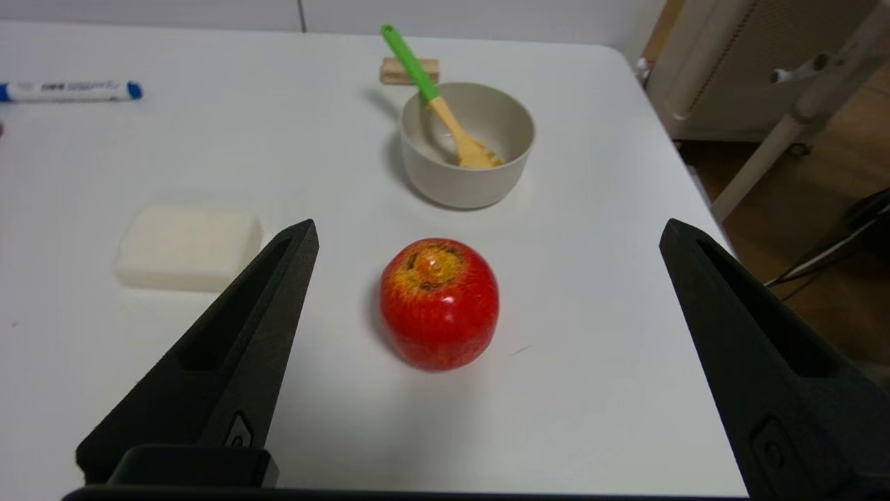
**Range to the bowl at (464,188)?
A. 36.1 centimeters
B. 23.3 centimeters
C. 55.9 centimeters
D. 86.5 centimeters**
A. 36.1 centimeters

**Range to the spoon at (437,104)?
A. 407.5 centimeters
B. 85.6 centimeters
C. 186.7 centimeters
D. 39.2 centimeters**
D. 39.2 centimeters

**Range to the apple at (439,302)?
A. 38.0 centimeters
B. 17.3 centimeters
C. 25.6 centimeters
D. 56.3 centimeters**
C. 25.6 centimeters

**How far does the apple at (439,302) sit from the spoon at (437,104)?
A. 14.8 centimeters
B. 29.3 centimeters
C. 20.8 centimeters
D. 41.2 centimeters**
C. 20.8 centimeters

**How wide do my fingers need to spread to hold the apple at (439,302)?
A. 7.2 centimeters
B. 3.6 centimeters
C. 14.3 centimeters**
A. 7.2 centimeters

